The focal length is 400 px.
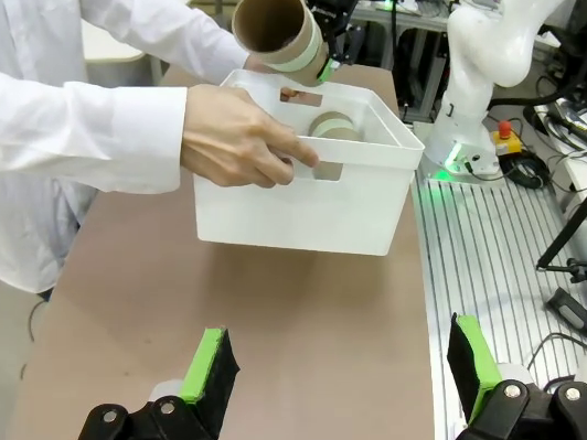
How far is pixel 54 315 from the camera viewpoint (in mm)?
541

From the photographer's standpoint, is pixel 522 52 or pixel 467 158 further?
pixel 467 158

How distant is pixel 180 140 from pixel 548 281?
87.1cm

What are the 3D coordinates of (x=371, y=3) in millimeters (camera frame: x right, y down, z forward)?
(395, -1104, 1819)

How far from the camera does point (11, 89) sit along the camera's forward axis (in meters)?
0.319

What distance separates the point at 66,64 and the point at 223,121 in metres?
0.417

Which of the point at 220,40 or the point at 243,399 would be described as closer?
the point at 243,399

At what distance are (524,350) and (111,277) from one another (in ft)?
2.578

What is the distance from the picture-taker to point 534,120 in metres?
1.126

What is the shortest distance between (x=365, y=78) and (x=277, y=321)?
71.6 cm

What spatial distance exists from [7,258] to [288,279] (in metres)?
0.529

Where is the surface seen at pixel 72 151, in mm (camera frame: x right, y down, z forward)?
(-197, -60, 316)

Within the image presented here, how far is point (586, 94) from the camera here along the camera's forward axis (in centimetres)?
229.4

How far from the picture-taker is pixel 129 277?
59.9 centimetres

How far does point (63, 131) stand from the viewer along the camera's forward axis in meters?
0.315

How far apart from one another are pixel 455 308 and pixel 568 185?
1.999 feet

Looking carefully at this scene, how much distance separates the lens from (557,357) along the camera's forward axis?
0.676 meters

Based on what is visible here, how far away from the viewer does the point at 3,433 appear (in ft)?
3.571

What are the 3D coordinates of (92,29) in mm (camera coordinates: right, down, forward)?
(-733, -686, 1209)

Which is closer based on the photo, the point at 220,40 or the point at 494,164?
the point at 220,40

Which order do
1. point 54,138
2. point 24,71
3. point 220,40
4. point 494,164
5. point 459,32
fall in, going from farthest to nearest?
1. point 494,164
2. point 459,32
3. point 220,40
4. point 24,71
5. point 54,138

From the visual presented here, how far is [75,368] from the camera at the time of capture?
0.494 meters

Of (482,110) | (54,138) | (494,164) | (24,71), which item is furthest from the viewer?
(494,164)
